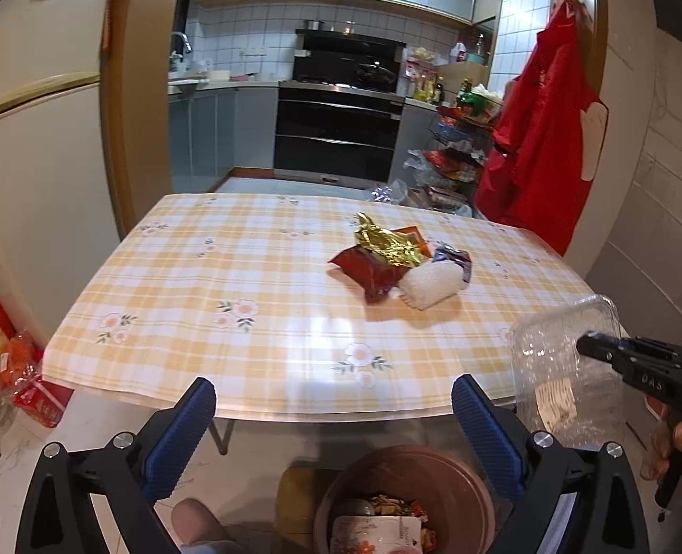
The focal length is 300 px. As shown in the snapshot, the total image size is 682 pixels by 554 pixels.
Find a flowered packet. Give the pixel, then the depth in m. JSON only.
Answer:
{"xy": [376, 541], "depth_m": 0.333}

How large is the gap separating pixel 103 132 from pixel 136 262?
61.4 cm

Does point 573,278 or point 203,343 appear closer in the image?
point 203,343

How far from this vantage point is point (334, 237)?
60.2cm

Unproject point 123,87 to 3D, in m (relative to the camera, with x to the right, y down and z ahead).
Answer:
(-0.677, -0.618, 0.597)

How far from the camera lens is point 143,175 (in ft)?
2.872

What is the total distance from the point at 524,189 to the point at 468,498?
88.4 cm

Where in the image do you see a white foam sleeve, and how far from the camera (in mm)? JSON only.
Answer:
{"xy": [432, 284], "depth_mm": 440}

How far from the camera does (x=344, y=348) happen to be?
1.225 ft

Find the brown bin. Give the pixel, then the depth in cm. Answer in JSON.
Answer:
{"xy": [473, 493], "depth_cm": 32.2}

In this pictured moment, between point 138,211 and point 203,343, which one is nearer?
point 203,343

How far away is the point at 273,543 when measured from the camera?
17.52 inches

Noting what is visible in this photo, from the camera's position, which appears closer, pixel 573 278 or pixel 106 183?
pixel 573 278

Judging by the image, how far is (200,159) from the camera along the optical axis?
59.40 inches

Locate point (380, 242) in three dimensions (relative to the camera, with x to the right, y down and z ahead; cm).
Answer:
(6.8, -6.0, 50.4)

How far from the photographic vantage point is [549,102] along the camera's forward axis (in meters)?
0.621

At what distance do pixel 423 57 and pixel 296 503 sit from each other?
9.435 feet

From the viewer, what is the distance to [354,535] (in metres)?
0.343

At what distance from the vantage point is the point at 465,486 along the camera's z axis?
1.116 ft

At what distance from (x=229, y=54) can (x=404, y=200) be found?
2.110 m
